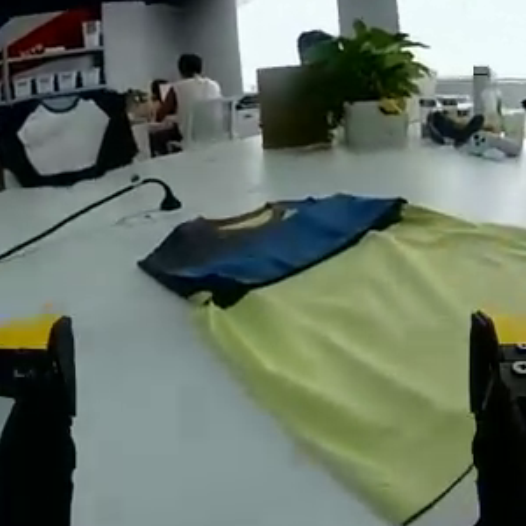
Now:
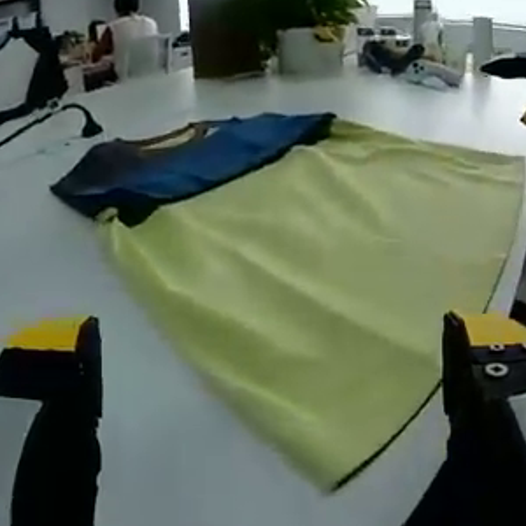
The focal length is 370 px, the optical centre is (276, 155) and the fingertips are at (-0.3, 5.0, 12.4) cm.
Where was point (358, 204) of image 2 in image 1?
[427, 288]
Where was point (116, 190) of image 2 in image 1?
[210, 275]
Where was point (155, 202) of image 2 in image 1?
[245, 287]
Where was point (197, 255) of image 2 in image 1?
[288, 338]
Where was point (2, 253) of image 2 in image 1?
[96, 324]
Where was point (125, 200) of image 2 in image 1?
[218, 285]
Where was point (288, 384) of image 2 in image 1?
[368, 446]
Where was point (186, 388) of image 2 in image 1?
[283, 450]
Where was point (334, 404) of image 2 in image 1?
[404, 459]
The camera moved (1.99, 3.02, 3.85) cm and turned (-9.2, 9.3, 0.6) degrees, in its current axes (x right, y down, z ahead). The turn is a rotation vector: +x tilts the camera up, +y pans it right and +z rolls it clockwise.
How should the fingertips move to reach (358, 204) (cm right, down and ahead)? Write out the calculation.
In image 1: (427, 288)
Lens distortion: too large to triangulate
Estimated depth ≈ 29.7 cm
Right of the camera ≈ 6.8 cm
Down from the camera ≈ 4.0 cm
From the fingertips = (right, down, depth) - fingertips = (6.8, 4.0, 29.7) - (-0.3, 5.0, 12.4) = (7.1, -1.0, 17.3) cm
Between the fingers? no
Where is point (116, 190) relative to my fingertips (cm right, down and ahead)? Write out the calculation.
In image 1: (210, 275)
Lens distortion: too large to triangulate
Estimated depth ≈ 29.3 cm
Right of the camera ≈ -13.6 cm
Down from the camera ≈ 3.0 cm
From the fingertips = (right, down, depth) - fingertips = (-13.6, 3.0, 29.3) - (-0.3, 5.0, 12.4) = (-13.3, -2.0, 16.9) cm
Between the fingers? no
